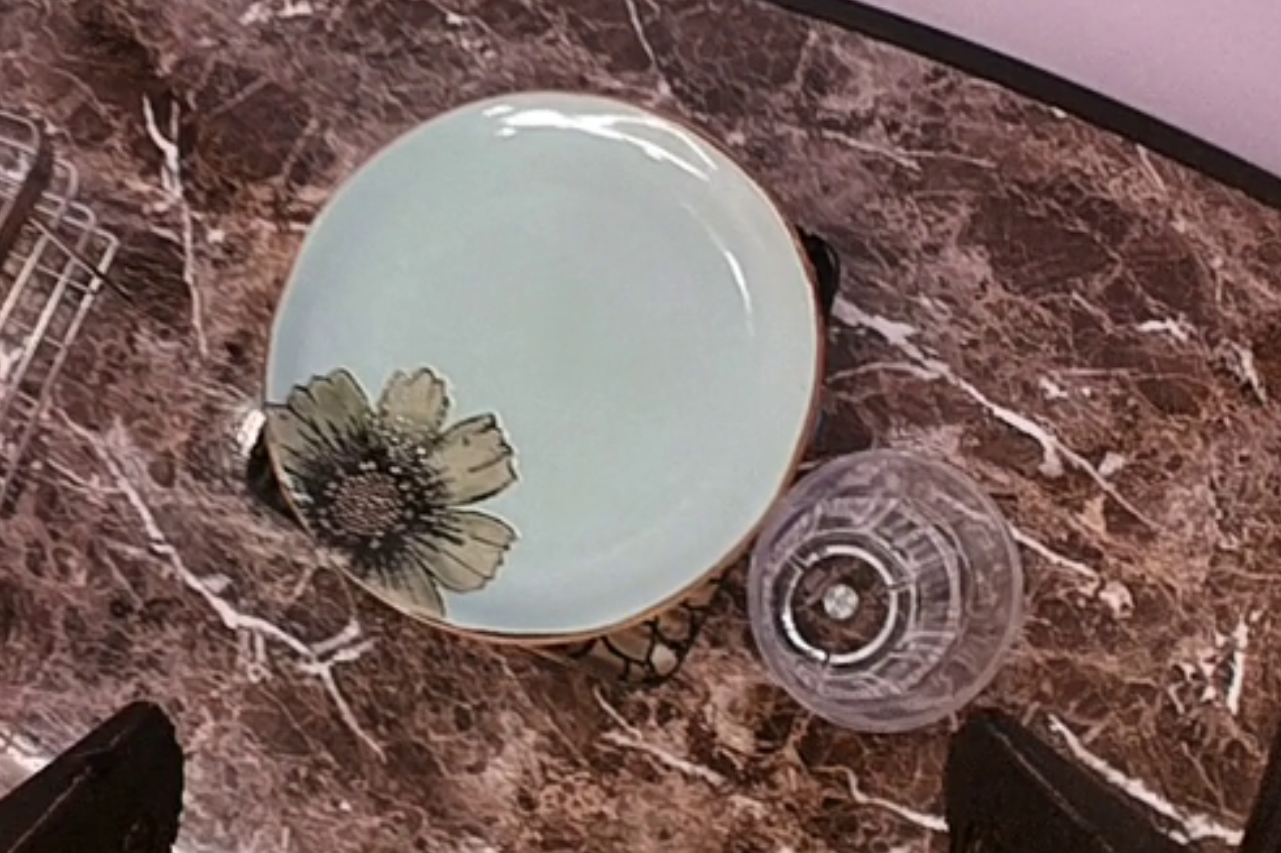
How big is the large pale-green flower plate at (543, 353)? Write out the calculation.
Real size ≈ 19.2 cm
Edge pixels: (452, 623), (637, 108)
Size in the image = √((637 - 452)² + (623 - 108)²) = 547 px
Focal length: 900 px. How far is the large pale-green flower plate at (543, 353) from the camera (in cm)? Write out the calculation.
Distance from the camera = focal length · real size / size in the image = 900 · 19.2 / 547 = 31.6 cm
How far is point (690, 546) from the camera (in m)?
0.269
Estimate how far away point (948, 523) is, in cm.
32.3
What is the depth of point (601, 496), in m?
0.288
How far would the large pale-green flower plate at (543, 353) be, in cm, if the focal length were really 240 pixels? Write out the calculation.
Distance from the camera = focal length · real size / size in the image = 240 · 19.2 / 547 = 8.4 cm
